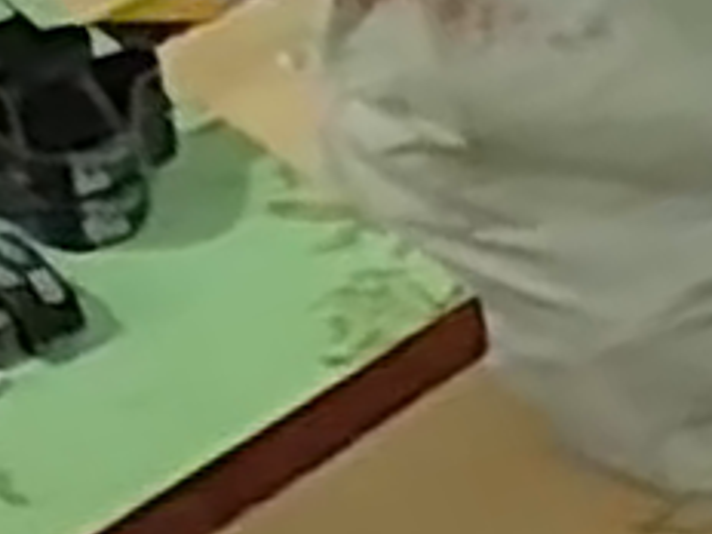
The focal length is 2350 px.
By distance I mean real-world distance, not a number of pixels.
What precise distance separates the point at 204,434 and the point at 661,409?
999 millimetres

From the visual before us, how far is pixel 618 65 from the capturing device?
1932 millimetres

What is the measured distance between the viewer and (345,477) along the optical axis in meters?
2.038

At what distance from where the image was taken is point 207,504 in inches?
45.43

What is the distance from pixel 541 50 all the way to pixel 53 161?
778 millimetres

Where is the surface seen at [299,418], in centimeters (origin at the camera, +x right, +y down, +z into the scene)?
(-2.7, 7.4, 116.5)

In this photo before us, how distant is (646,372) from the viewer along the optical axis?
6.809 ft

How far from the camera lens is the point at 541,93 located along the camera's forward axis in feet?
6.389

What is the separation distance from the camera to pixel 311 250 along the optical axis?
1.271 metres

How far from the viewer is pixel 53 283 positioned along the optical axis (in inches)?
47.79

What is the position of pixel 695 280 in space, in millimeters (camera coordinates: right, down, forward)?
(291, 12, 2014)

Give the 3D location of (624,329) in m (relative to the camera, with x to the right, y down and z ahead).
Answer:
(0.234, 0.056, 2.058)

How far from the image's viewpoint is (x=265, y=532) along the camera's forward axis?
199.1 cm

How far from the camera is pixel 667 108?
1.934 metres
